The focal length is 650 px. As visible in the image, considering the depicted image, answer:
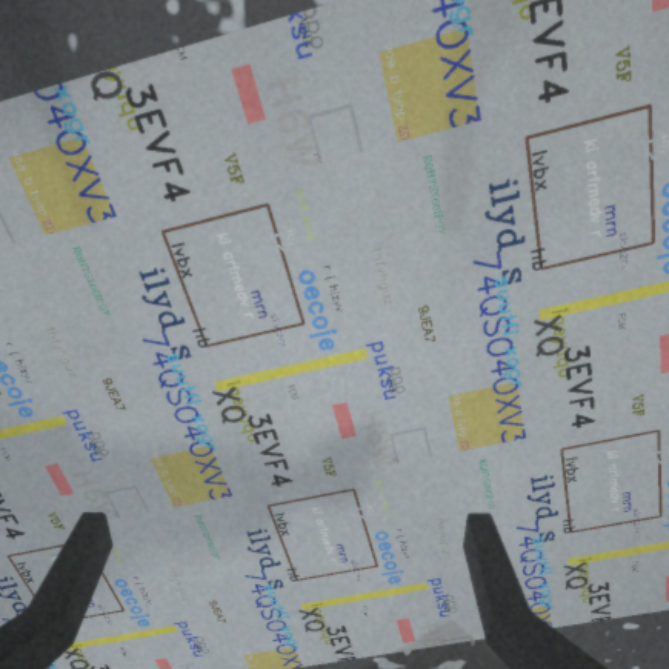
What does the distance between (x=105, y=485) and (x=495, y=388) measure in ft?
0.410

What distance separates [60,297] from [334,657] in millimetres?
162

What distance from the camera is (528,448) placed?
19.6 centimetres

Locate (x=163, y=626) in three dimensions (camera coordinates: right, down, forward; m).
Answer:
(-0.062, 0.107, 0.231)

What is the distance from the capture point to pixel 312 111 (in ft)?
0.509

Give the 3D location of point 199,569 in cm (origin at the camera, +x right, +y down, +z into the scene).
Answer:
(-4.7, 8.1, 21.8)

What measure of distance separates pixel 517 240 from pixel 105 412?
12.7 centimetres

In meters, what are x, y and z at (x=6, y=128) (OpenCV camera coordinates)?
(-0.079, -0.050, 0.157)

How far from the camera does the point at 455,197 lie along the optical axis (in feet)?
0.536

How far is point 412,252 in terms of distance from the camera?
0.557 ft

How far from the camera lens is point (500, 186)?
0.532 feet

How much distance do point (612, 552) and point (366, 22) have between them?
17.8cm

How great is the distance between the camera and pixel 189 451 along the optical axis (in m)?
0.197

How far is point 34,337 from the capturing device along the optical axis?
0.595ft

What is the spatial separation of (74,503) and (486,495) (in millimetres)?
133

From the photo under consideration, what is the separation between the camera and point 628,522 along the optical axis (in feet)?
0.680

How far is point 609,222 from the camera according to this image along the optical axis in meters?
0.166

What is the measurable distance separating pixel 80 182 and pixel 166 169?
22 millimetres
